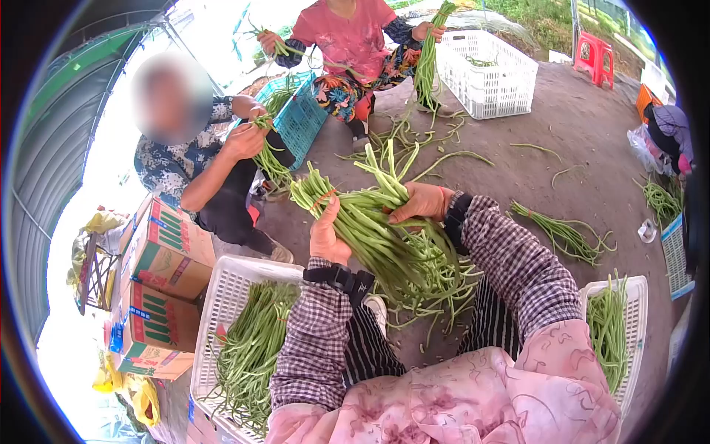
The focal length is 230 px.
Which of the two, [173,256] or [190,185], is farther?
[173,256]

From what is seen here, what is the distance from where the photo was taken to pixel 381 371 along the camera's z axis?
352mm

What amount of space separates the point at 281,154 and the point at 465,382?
3.082 ft

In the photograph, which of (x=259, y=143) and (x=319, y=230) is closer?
(x=319, y=230)

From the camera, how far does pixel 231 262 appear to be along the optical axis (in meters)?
0.744

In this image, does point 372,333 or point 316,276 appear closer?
point 316,276

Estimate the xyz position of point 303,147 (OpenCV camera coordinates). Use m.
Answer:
(-0.290, -0.431, 1.218)

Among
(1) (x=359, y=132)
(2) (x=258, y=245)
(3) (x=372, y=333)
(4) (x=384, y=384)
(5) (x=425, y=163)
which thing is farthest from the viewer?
(1) (x=359, y=132)

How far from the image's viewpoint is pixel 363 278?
0.366m

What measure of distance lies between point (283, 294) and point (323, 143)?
0.879m

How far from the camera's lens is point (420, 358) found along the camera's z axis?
0.614m

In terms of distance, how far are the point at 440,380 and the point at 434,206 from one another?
0.266 metres

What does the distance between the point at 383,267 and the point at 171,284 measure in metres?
1.194

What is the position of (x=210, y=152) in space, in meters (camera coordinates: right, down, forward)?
(-0.570, -0.281, 0.731)

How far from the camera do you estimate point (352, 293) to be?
0.357 m

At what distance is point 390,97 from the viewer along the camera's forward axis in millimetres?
1224

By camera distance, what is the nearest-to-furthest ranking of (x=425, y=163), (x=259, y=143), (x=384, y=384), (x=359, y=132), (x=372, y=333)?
1. (x=384, y=384)
2. (x=372, y=333)
3. (x=259, y=143)
4. (x=425, y=163)
5. (x=359, y=132)

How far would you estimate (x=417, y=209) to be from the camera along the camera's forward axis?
1.137 ft

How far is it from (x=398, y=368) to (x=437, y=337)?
30.3 centimetres

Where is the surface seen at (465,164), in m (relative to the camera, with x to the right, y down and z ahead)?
(0.465, -0.250, 0.857)

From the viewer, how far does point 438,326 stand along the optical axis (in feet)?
2.092

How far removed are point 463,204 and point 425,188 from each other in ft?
0.216

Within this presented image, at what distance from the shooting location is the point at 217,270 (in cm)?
66.7
